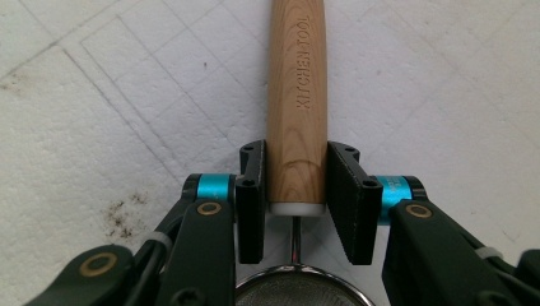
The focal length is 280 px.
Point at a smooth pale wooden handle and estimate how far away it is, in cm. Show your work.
Location: (297, 137)
Opposite edges: (269, 102), (326, 102)
Span in the image = 326 - 269 = 57 px
True span ≈ 1.9 cm
Depth = focal length × true span / span in the image = 280 × 1.9 / 57 = 9.3 cm
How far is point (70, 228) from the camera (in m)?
0.106
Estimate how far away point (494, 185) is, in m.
0.118
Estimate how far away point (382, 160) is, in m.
0.117
